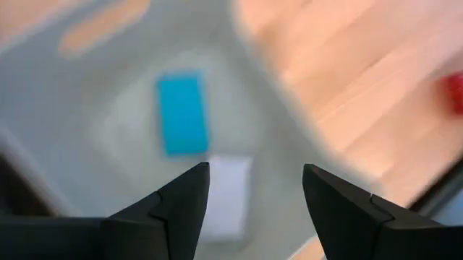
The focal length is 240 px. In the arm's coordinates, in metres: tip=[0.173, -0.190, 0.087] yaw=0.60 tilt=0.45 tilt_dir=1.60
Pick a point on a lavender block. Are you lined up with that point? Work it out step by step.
Lavender block: pixel (226, 191)
Where the gripper would land: (218, 157)
Gap right in the image: about 0.007 m
Gap up in the image: about -0.030 m
Image right, in the arm's axes = (cos(yaw), sin(yaw)) = (cos(0.60), sin(0.60)) = (0.825, 0.565)
Image up, in the arm's axes = (-sin(yaw), cos(yaw)) = (-0.565, 0.825)
Move = gap right * image right + gap up * image up = 0.007 * (0.825, 0.565) + (-0.030) * (-0.565, 0.825) = (0.023, -0.021) m
Goal = tip + move = (0.173, -0.190) + (0.023, -0.021) = (0.196, -0.211) m
Length of the move = sqrt(0.023^2 + (-0.021)^2) = 0.031 m
Lined up (within 0.02 m)? 0.031 >= 0.02, so no
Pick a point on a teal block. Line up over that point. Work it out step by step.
Teal block: pixel (181, 114)
Where the gripper would land: (218, 157)
Gap right in the image: about -0.031 m
Gap up in the image: about 0.034 m
Image right, in the arm's axes = (cos(yaw), sin(yaw)) = (cos(0.60), sin(0.60)) = (0.825, 0.565)
Image up, in the arm's axes = (-sin(yaw), cos(yaw)) = (-0.565, 0.825)
Move = gap right * image right + gap up * image up = -0.031 * (0.825, 0.565) + 0.034 * (-0.565, 0.825) = (-0.045, 0.011) m
Goal = tip + move = (0.173, -0.190) + (-0.045, 0.011) = (0.128, -0.179) m
Length of the move = sqrt((-0.045)^2 + 0.011^2) = 0.046 m
Lined up to begin with (within 0.02 m)? 0.046 >= 0.02, so no
